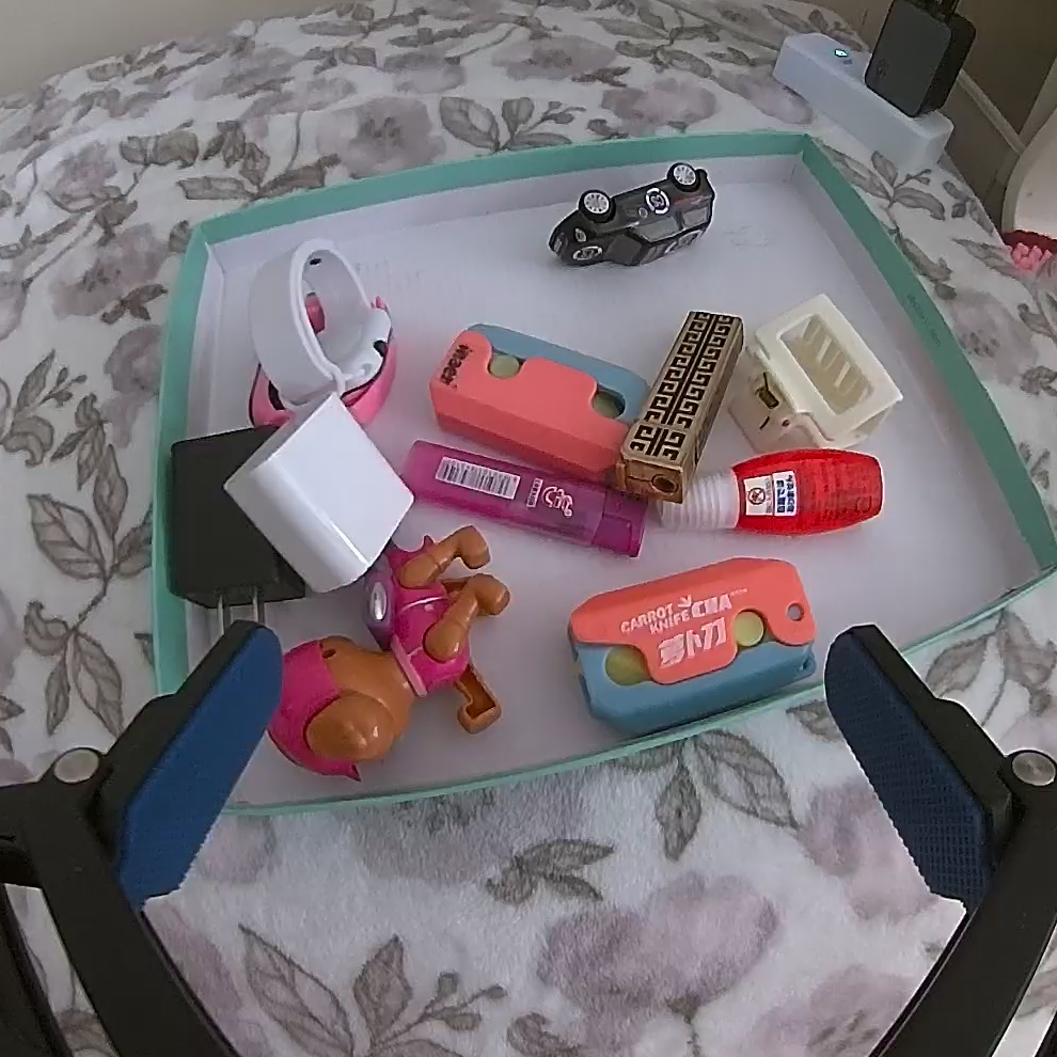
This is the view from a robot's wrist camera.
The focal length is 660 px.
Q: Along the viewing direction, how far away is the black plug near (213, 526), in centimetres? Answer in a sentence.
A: The camera sees the black plug near (213, 526) at a depth of 18.2 cm.
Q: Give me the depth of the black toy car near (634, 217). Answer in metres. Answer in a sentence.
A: In this image, the depth of the black toy car near (634, 217) is roughly 0.246 m.
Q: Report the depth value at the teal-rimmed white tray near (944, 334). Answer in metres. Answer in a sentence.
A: Measured from the camera, the teal-rimmed white tray near (944, 334) is 0.227 m away.
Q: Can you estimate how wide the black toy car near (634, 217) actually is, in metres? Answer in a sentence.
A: In reality, the black toy car near (634, 217) is 0.031 m wide.
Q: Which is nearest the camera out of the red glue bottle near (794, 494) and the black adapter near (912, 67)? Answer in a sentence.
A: Comparing how far the red glue bottle near (794, 494) and the black adapter near (912, 67) are from the camera, the nearer is the red glue bottle.
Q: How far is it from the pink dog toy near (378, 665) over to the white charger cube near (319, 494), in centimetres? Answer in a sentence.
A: The actual distance between the pink dog toy near (378, 665) and the white charger cube near (319, 494) is close to 4.8 cm.
